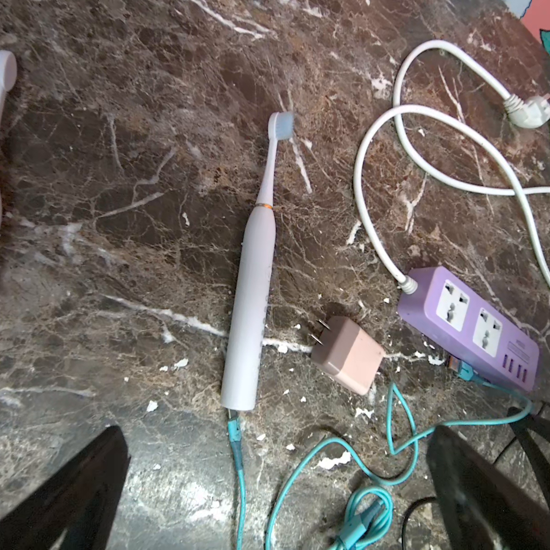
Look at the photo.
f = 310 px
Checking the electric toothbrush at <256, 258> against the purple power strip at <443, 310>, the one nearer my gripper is the electric toothbrush.
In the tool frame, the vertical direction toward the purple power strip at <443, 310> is down.
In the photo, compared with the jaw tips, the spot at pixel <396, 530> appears lower.
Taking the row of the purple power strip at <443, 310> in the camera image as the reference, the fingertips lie below it.
